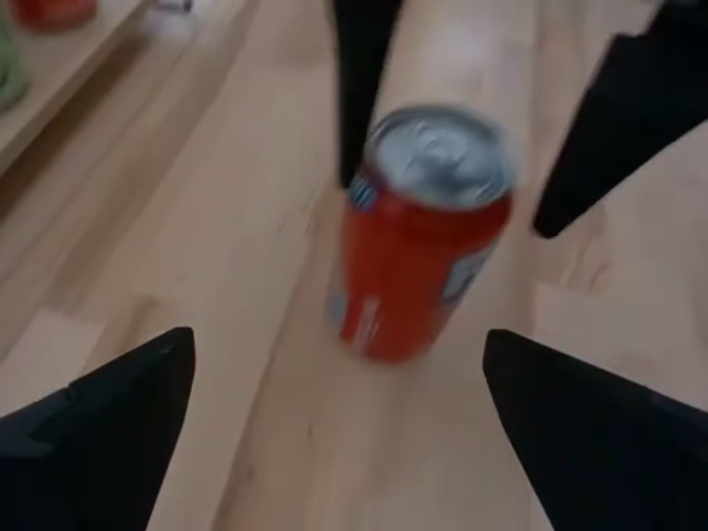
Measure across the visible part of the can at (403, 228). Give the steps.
Physical size ≈ 5.6 cm
Edge pixels: (347, 205), (484, 261)
Size in the image = √((484 - 347)² + (261 - 205)²) = 148 px
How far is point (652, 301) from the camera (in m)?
0.288
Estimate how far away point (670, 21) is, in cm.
14.9
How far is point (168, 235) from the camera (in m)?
0.304
